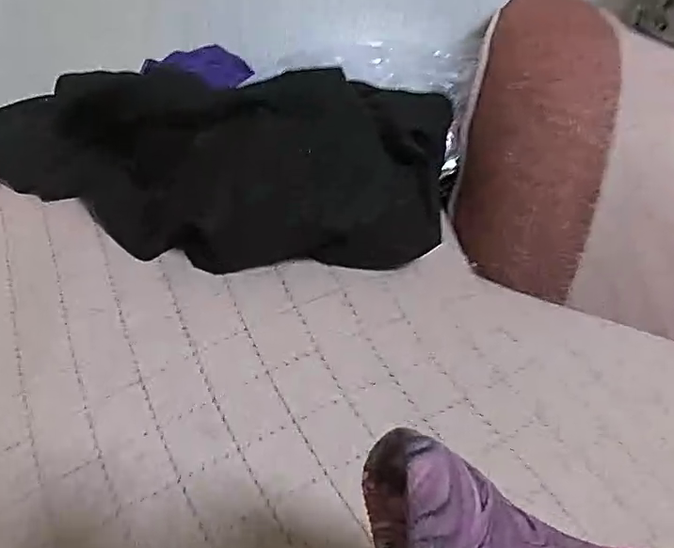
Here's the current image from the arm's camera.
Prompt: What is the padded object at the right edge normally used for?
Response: Resting or leaning on

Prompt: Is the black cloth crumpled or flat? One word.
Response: Crumpled

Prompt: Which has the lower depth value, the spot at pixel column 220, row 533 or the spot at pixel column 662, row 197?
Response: the spot at pixel column 220, row 533

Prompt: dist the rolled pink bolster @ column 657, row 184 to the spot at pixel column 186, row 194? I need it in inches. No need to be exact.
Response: 13 in

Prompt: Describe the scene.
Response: A pale quilted surface with stitched lines fills most of the view, with a black cloth lying across the back. Something purple and some clear, shiny plastic show behind the cloth, and a reddish-brown and pale pink cushion stands on the right. A purple patterned object with a dark end pokes in at the bottom.

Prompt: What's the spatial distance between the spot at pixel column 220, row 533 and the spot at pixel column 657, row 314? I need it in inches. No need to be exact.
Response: 15 in

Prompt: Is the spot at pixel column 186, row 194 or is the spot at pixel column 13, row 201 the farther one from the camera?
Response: the spot at pixel column 13, row 201

